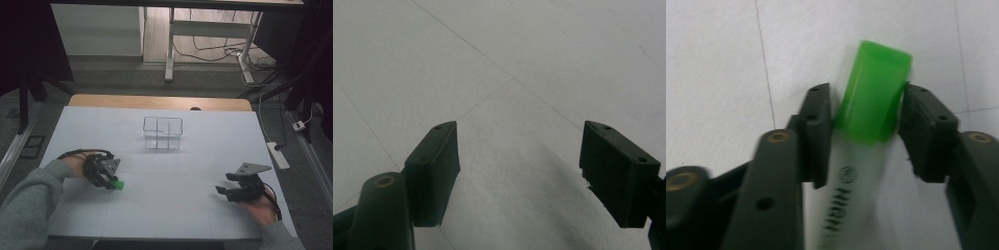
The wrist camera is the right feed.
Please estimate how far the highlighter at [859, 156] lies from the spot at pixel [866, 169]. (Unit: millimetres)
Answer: 7
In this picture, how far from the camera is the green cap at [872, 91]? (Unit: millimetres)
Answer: 96
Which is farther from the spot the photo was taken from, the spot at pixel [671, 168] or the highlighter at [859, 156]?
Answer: spot at pixel [671, 168]
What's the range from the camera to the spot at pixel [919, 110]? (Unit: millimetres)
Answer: 77
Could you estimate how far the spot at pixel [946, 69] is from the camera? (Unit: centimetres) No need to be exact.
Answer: 10
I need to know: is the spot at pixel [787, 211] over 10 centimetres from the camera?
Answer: No
